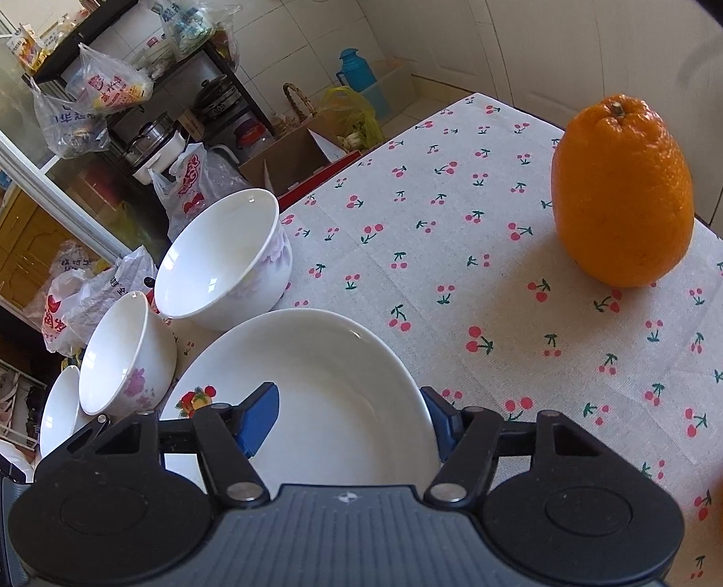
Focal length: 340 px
Operator: Okay, the large bowl near <220, 259> versus point <636, 227>: which one's closer to the camera?
Robot: Point <636, 227>
Operator: How far away does the small bowl near <58, 411> sit from the point where this was shot?
Robot: 252 millimeters
Operator: Give me the range from the camera to point <507, 59>.
Robot: 834 millimeters
Operator: Which one is deeper in the image, point <158, 394> or point <499, 366>?
Robot: Point <158, 394>
Operator: What's the length of the vector from the large bowl near <220, 259> to the small bowl near <58, 411>?
Robot: 267 millimeters
Operator: Please tell me whether point <569, 317> or point <412, 237> is farther from the camera.
Robot: Point <412, 237>
